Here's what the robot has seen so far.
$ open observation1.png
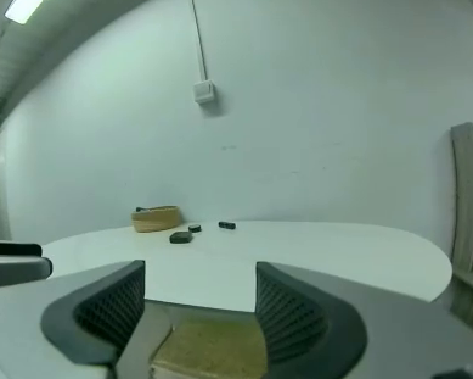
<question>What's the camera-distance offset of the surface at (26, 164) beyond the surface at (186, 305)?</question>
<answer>835 millimeters</answer>
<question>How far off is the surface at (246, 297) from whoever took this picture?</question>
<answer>307 millimeters</answer>
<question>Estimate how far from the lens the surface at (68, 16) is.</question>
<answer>793 millimeters</answer>
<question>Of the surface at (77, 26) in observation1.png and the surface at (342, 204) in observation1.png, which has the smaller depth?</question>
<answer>The surface at (342, 204) in observation1.png</answer>
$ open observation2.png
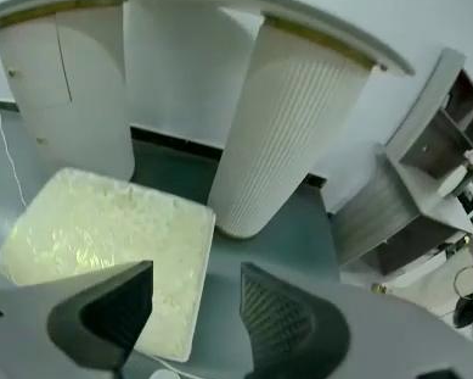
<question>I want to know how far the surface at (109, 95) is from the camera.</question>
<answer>416 millimeters</answer>
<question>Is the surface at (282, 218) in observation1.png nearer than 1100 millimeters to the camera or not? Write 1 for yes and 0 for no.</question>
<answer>1</answer>
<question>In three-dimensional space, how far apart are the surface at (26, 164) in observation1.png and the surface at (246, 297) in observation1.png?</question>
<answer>2341 millimeters</answer>
